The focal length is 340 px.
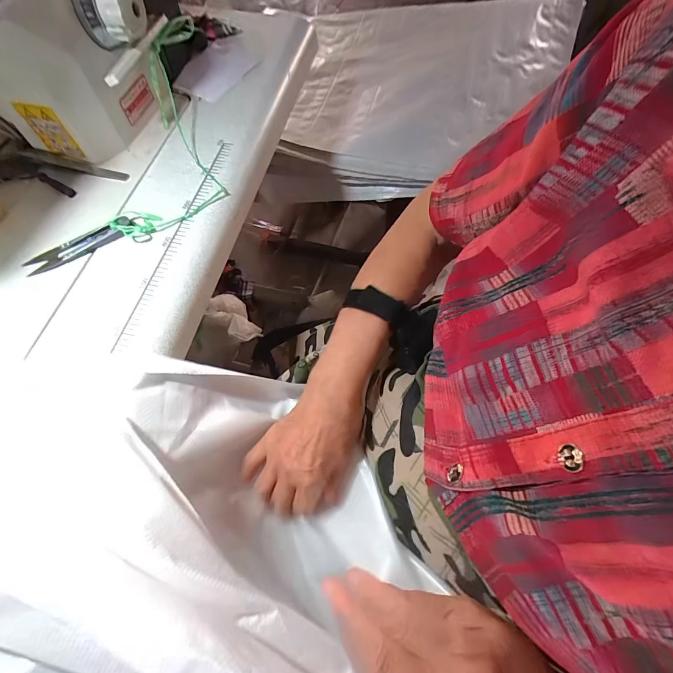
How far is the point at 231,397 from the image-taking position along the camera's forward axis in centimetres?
34.2

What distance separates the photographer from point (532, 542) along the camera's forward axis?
18.3 cm

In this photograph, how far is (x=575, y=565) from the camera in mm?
169

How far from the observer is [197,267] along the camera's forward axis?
327 millimetres

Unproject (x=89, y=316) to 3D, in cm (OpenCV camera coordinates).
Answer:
(-21.1, -1.7, 29.1)

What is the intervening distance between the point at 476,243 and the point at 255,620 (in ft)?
1.04

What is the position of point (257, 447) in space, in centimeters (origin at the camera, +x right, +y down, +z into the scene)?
(-7.9, 11.2, 34.2)

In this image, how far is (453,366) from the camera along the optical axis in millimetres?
246

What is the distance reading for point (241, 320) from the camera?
0.51 meters

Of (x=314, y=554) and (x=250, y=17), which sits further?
(x=250, y=17)

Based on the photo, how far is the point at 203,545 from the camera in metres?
0.25

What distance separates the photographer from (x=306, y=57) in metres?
0.47

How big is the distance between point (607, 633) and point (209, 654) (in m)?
0.20

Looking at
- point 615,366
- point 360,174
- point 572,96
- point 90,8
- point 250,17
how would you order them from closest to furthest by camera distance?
point 615,366, point 572,96, point 90,8, point 250,17, point 360,174

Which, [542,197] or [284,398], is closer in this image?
[542,197]

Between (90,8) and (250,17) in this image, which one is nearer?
(90,8)

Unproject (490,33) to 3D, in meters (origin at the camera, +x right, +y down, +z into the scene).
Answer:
(0.317, -0.625, 0.702)

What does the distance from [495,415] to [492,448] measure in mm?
21

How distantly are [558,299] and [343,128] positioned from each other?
526mm

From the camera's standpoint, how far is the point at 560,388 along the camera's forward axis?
0.19m

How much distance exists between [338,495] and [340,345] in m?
0.15

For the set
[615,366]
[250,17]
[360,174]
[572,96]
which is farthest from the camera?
[360,174]

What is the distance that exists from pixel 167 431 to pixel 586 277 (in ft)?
1.01
